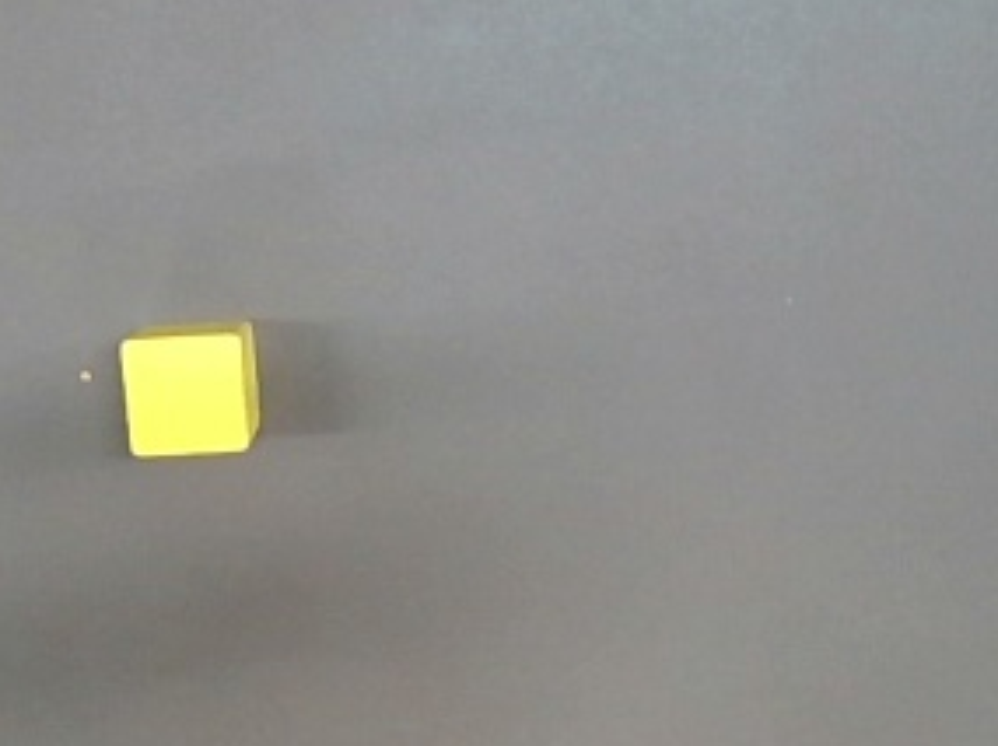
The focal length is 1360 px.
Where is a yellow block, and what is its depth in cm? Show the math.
Pixel: (187, 380)
Edge pixels: (122, 394), (255, 387)
Apparent span = sqrt((255 - 122)^2 + (394 - 387)^2) = 133 px
True span: about 5.5 cm
Distance = focal length * true span / apparent span = 1360 * 5.5 / 133 = 56.2 cm
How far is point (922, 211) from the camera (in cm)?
57.9
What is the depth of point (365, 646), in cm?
62.3
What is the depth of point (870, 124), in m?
0.573
